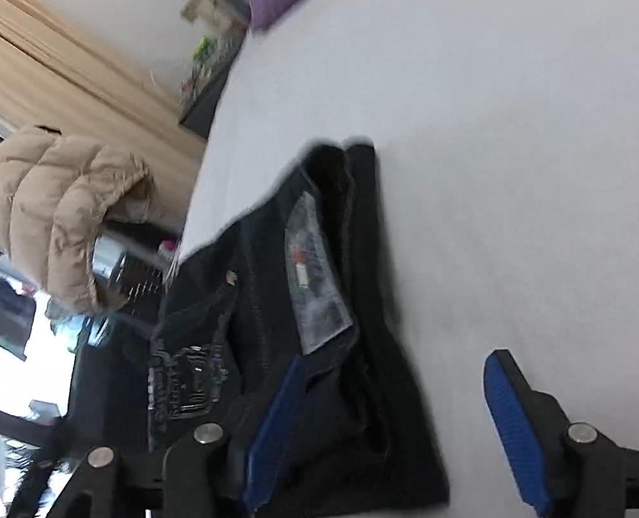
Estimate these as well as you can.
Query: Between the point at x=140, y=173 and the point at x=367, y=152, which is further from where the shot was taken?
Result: point at x=140, y=173
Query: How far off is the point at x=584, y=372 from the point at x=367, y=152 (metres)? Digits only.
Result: 0.204
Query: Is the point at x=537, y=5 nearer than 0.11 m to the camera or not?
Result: No.
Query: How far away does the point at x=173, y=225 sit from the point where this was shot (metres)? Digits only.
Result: 1.487
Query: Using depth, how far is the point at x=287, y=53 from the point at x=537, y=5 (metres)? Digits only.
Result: 0.502
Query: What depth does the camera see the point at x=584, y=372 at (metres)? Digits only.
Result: 0.126
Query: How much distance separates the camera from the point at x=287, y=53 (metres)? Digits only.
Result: 0.641
